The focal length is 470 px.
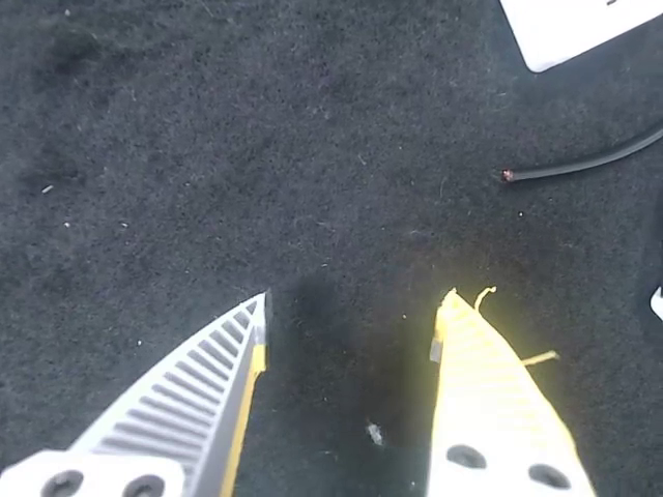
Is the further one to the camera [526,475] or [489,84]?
[489,84]

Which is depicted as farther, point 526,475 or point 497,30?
point 497,30

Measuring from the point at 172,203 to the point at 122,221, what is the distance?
15 millimetres

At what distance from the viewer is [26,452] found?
13.5 cm

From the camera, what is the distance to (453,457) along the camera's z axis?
76 millimetres

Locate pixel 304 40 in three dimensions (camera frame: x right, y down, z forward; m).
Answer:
(-0.004, -0.058, 0.135)

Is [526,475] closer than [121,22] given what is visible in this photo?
Yes

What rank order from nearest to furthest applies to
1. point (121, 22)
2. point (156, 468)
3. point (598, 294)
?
point (156, 468) → point (121, 22) → point (598, 294)

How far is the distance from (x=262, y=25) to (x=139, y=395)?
103mm

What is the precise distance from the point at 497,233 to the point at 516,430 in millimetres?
78

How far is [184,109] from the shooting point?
133 mm

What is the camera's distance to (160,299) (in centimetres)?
13.6

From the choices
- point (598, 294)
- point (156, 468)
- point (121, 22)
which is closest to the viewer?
point (156, 468)

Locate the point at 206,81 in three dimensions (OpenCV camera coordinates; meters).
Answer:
(-0.032, -0.045, 0.133)

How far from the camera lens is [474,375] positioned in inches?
3.61

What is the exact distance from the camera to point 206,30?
13.3 cm

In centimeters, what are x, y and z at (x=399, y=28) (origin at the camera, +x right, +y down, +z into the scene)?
(2.3, -6.2, 13.8)

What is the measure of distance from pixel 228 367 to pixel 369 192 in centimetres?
6.8

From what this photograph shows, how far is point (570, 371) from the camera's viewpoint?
15.2 centimetres

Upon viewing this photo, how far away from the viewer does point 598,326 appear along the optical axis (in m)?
0.152

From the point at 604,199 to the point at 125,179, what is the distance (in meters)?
0.145

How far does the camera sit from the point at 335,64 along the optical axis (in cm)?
13.7

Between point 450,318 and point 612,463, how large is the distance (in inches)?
3.89
